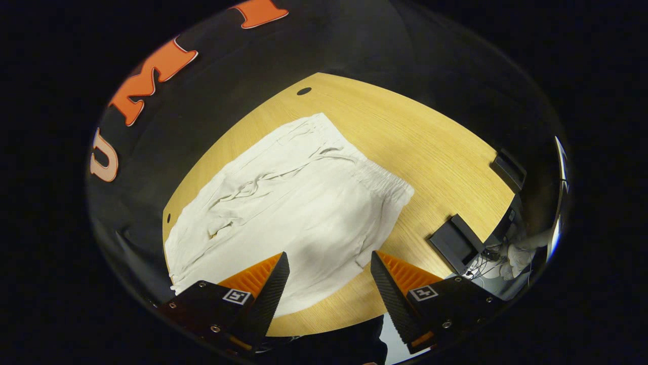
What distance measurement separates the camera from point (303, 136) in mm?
318

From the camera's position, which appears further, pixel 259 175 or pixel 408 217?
pixel 259 175

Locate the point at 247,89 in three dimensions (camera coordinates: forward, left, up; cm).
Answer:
(41.6, 26.9, 37.9)

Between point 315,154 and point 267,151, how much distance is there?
12.6 cm

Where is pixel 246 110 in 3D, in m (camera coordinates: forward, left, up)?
(0.494, 0.293, 0.324)

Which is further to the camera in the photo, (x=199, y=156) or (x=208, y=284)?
(x=199, y=156)

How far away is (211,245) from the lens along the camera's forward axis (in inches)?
10.89

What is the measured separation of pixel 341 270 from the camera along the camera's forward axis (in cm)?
18.6

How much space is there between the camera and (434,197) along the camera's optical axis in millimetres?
190

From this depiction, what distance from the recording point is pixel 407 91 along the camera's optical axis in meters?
0.540

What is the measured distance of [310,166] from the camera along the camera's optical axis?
0.275 metres

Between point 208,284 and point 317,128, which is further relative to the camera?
point 317,128

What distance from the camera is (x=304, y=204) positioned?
244 mm

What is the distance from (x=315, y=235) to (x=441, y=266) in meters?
0.185

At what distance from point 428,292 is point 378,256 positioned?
0.228ft

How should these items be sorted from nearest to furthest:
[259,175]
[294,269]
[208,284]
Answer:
1. [208,284]
2. [294,269]
3. [259,175]

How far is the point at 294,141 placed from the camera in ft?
1.054

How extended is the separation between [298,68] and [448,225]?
67.2 centimetres

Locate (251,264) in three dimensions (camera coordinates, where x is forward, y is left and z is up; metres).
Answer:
(0.228, 0.127, -0.152)

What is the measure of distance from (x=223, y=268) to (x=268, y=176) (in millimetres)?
240

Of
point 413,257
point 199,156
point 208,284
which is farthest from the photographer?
point 199,156

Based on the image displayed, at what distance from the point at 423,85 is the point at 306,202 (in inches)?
28.11

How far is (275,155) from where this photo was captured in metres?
0.323
